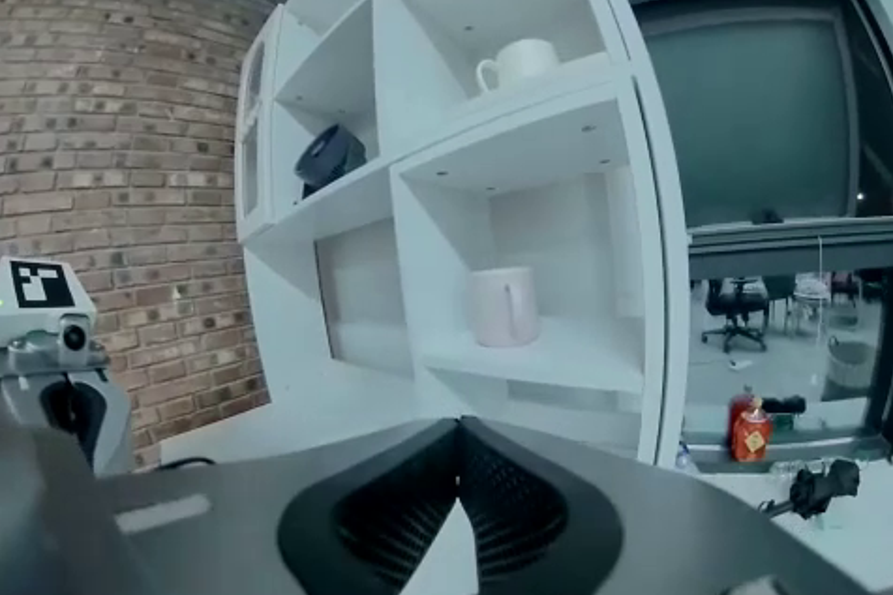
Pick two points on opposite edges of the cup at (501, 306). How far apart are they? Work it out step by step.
Actual span ≈ 8.0 cm
Opposite edges: (469, 306), (535, 306)
Apparent span = 535 - 469 = 66 px
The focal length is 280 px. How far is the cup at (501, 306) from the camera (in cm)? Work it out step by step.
Depth = focal length * actual span / apparent span = 280 * 8.0 / 66 = 33.9 cm
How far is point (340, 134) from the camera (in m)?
0.515
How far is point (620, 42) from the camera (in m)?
0.178
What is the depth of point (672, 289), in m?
0.192
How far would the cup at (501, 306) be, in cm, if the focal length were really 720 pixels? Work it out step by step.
Depth = focal length * actual span / apparent span = 720 * 8.0 / 66 = 87.3 cm
